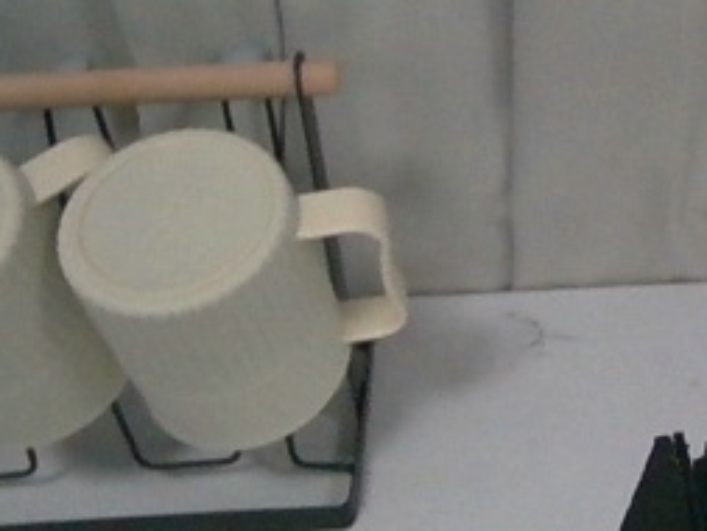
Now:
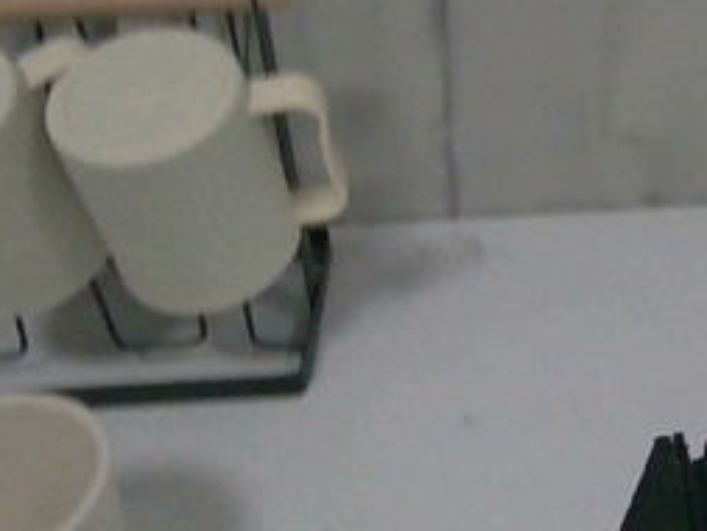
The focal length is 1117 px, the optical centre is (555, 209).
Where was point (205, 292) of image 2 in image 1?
[241, 431]
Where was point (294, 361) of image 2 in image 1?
[341, 486]
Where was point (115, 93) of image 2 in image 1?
[140, 216]
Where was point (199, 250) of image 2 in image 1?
[239, 390]
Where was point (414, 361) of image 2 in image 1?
[477, 482]
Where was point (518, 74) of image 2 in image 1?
[590, 144]
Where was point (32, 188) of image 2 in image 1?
[41, 322]
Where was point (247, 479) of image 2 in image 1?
out of view
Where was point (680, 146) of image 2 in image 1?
out of view
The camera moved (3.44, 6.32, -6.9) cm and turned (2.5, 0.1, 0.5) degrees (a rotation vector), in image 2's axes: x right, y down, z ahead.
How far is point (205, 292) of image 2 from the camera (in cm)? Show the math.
Same point in image 1: (241, 431)
Lens distortion: small
Without the rotation = (241, 431) rotated by (-2.5, -0.1, -0.5) degrees = (238, 485)
Shift in y = 485 - 292 = 193 px
Pixels from centre = 485 - 209 = 276 px
Depth = (focal length * move down - pixels from centre * move ahead) / shift = (1117 * 6.32 - 276 * (-6.9)) / 193 = (7059.44 - (-1904.4)) / 193 = 8963.84 / 193 = 46.4 cm
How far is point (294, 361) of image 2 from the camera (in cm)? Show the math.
Same point in image 1: (341, 486)
Lens distortion: small
Without the rotation = (341, 486) rotated by (-2.5, -0.1, -0.5) degrees = (339, 540)
Shift in y = 540 - 361 = 179 px
Pixels from centre = 540 - 209 = 331 px
Depth = (focal length * move down - pixels from centre * move ahead) / shift = (1117 * 6.32 - 331 * (-6.9)) / 179 = (7059.44 - (-2283.9)) / 179 = 9343.34 / 179 = 52.2 cm
